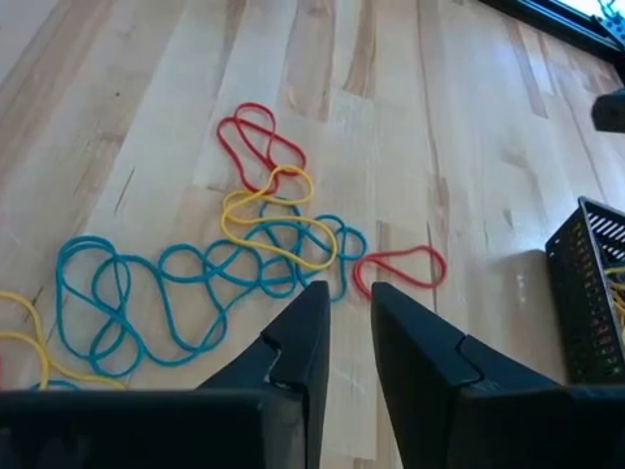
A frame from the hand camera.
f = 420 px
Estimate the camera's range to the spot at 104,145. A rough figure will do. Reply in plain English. Roughly 262 mm from the viewpoint.
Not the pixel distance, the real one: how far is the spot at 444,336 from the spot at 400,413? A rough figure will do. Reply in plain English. The distance is about 21 mm.
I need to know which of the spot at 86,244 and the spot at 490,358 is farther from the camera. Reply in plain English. The spot at 86,244 is farther.
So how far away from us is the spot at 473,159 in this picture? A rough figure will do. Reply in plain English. It's roughly 386 mm from the lens.
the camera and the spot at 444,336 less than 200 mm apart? Yes
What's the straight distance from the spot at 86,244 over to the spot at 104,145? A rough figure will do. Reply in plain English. 69 mm or so.
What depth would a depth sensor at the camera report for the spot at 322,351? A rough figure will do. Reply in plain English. Close to 73 mm.
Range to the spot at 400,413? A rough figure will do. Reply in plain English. About 85 mm.
